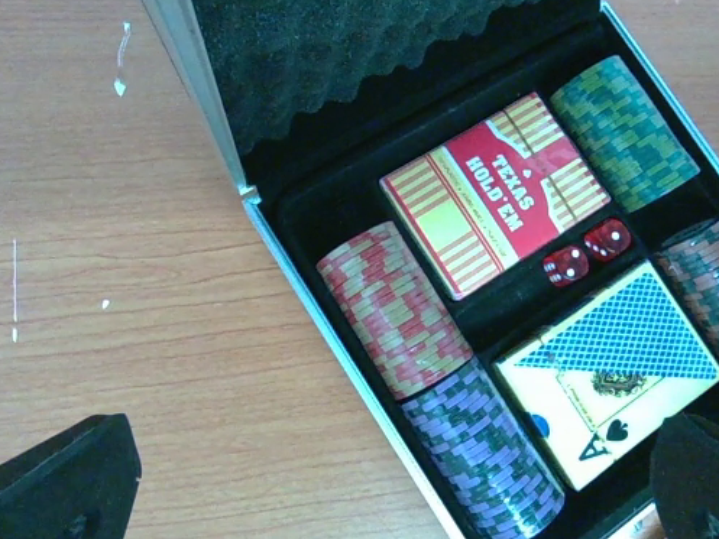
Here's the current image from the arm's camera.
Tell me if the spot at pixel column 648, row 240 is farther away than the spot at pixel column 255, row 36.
yes
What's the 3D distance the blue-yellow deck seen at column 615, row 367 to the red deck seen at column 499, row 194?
9.4 centimeters
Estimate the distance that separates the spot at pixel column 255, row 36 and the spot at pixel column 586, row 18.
20.0 centimeters
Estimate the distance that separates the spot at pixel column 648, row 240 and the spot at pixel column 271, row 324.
18.7 centimeters
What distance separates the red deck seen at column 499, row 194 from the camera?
25.9 centimeters
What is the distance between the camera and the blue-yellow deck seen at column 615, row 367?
25.0 centimeters
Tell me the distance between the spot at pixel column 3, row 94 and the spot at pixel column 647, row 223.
32.0 centimeters
